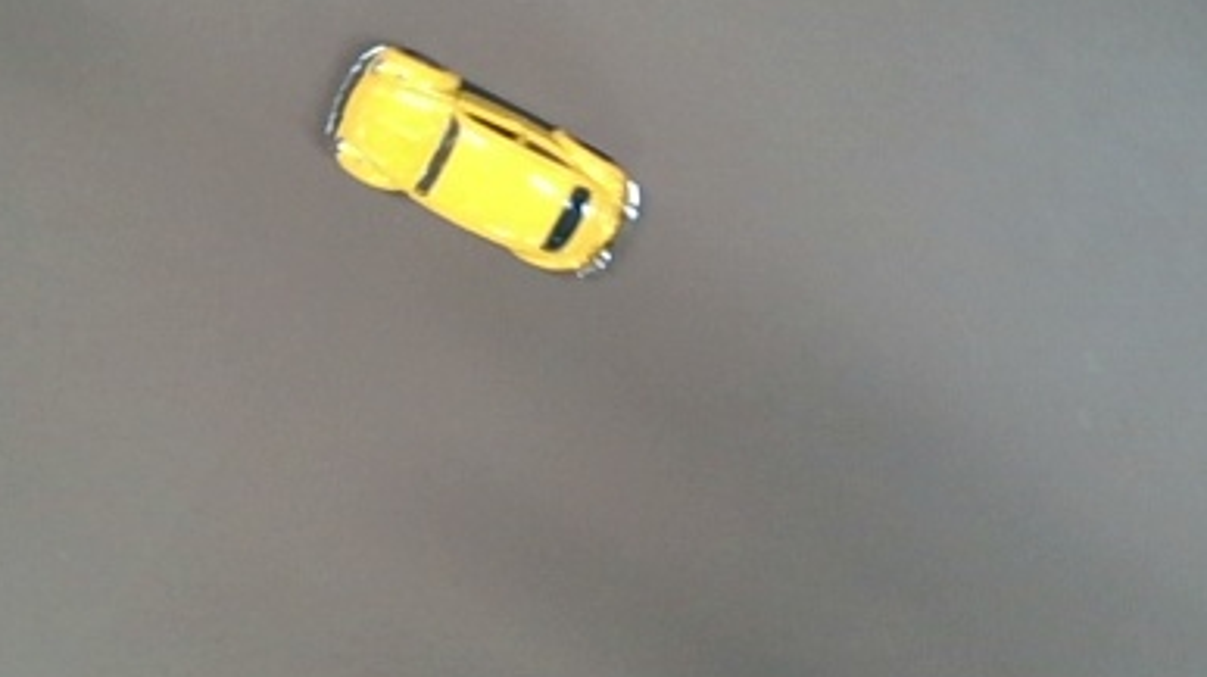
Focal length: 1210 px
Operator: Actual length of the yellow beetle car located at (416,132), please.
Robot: About 4.4 inches.
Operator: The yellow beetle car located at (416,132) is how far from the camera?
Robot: About 16.0 inches.
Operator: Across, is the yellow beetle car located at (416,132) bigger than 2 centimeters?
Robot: Yes.
